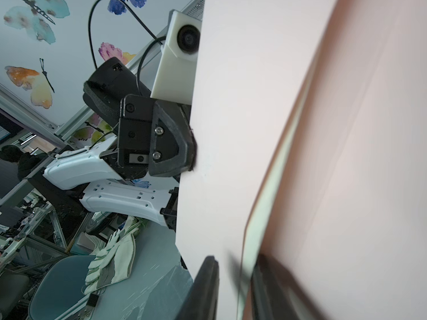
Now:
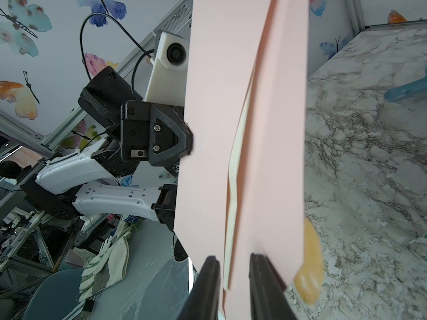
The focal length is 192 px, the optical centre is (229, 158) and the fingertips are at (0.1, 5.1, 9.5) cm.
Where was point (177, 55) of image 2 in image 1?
[190, 40]
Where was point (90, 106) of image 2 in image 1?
[92, 102]
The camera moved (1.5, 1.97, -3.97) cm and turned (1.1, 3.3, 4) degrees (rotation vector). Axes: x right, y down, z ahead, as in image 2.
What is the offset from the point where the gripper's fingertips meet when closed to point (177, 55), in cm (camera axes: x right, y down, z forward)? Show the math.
In image 1: (190, 40)
Lens distortion: small
With the camera's turn undone = (190, 40) rotated by (-1.1, -3.3, -4) degrees = (171, 47)
Parallax in y = 47 - 55 = -8 px, too small to triangulate
Depth by eye ≈ 19.7 cm
Right of the camera ≈ -5.4 cm
Down from the camera ≈ -9.9 cm
From the fingertips = (right, down, depth) - fingertips = (-5.4, -9.9, 19.7) - (0.1, 5.1, 9.5) = (-5.5, -15.0, 10.2) cm
Between the fingers? no
